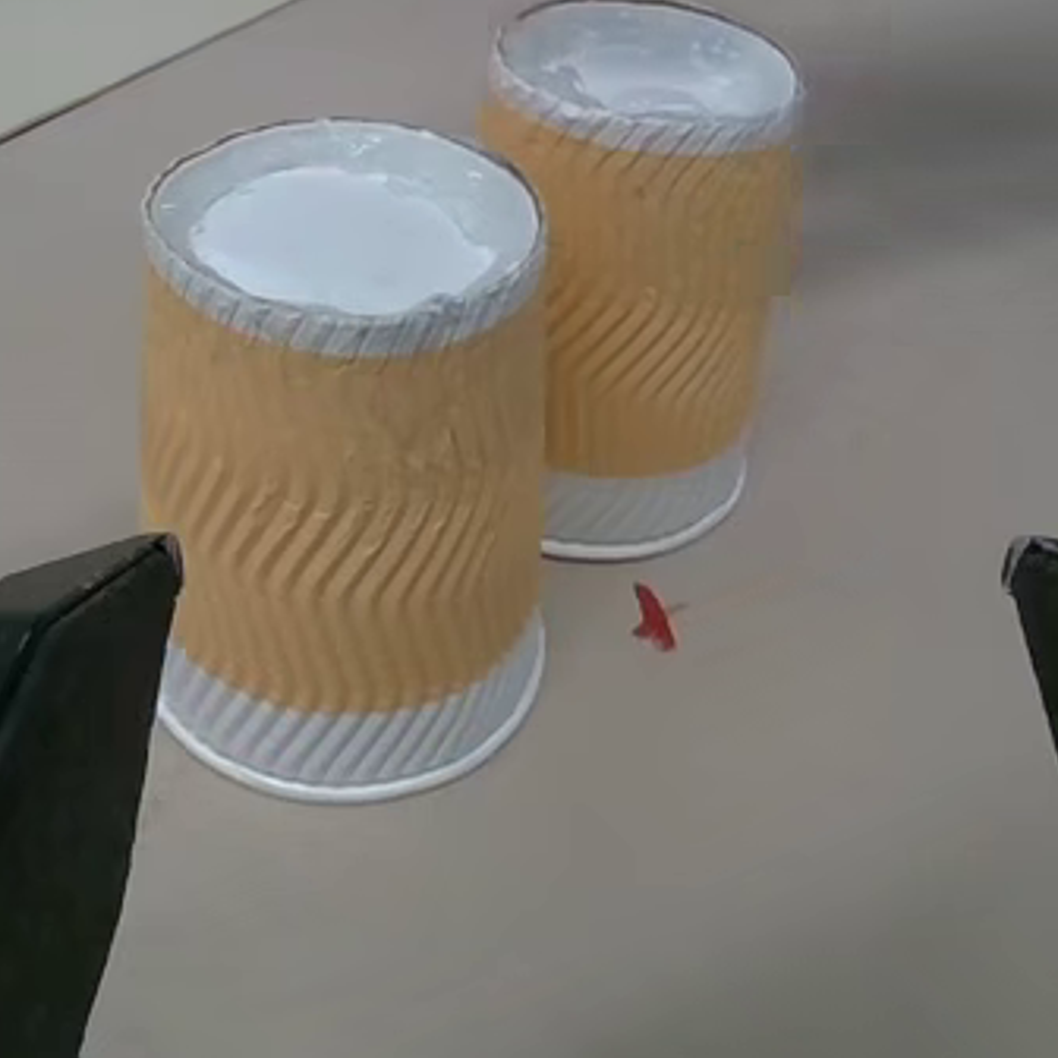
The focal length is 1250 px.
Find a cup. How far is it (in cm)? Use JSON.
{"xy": [647, 118], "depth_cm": 19.8}
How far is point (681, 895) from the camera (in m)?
0.200
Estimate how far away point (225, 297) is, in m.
0.159
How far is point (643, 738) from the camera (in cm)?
22.4
